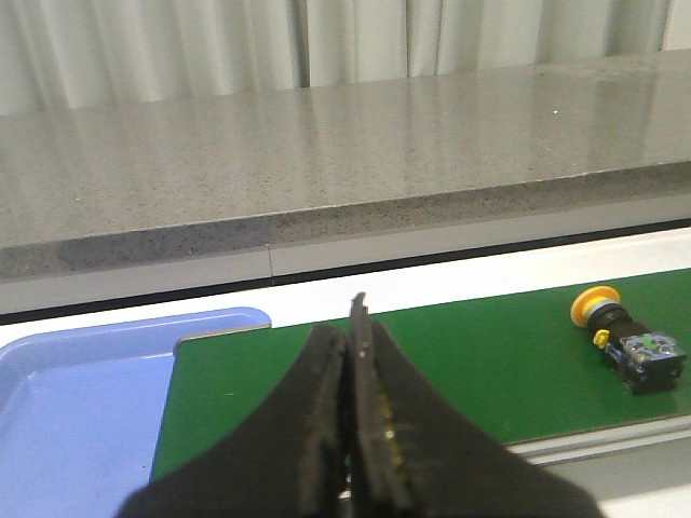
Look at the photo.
Tell me how far it is between the button near x=629, y=336 and the surface at x=605, y=53. No need to be exact. -> The button near x=629, y=336 and the surface at x=605, y=53 sit about 1093 mm from each other.
What's the front-to-back distance from the button near x=629, y=336 to the light blue plastic tray near x=77, y=400, relative to the camera? No need to be exact. -> Along the depth axis, the light blue plastic tray near x=77, y=400 lies beyond the button near x=629, y=336 by 112 mm.
In the actual world, the light blue plastic tray near x=77, y=400 is how far from the surface at x=390, y=64? No need to be exact. -> The vector from the light blue plastic tray near x=77, y=400 to the surface at x=390, y=64 has a length of 938 mm.
Less than 3000 mm from the camera: is that where the surface at x=390, y=64 is? Yes or no? -> Yes
Which is closer to where the photo was taken from, the surface at x=29, y=58 or the surface at x=584, y=413? -> Of the surface at x=29, y=58 and the surface at x=584, y=413, nearest the camera position is the surface at x=584, y=413.
